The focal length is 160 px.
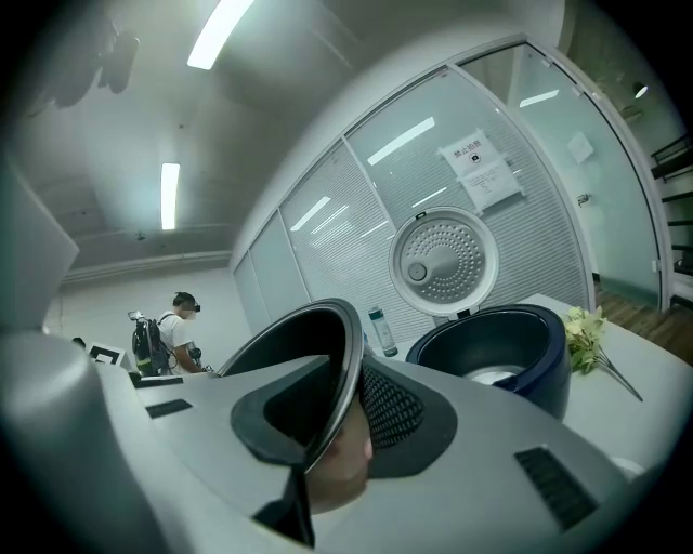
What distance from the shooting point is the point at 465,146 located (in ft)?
2.329

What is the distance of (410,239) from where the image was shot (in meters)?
0.401

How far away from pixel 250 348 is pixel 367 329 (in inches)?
50.10

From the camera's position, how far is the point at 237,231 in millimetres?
2633

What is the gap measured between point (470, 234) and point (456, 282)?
0.123m

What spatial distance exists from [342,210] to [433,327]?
3.769ft

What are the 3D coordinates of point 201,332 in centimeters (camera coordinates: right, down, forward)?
(-259.0, 101.8, 234.5)

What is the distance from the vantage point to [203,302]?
8.348 feet

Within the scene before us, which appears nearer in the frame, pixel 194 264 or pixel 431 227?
pixel 431 227

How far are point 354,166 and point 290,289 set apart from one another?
4.832 feet

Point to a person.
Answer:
(173, 330)

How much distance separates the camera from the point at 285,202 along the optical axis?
1764 mm

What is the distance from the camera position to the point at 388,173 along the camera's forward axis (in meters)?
1.046

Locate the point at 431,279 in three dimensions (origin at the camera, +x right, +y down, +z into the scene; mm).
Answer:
(219, 7, 381)

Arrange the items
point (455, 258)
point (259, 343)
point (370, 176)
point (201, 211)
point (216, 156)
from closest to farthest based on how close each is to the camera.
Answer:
point (259, 343) → point (455, 258) → point (370, 176) → point (216, 156) → point (201, 211)

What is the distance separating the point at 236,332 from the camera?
278.5cm

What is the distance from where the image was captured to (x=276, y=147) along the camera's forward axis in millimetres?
1666

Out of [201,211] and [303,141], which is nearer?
[303,141]
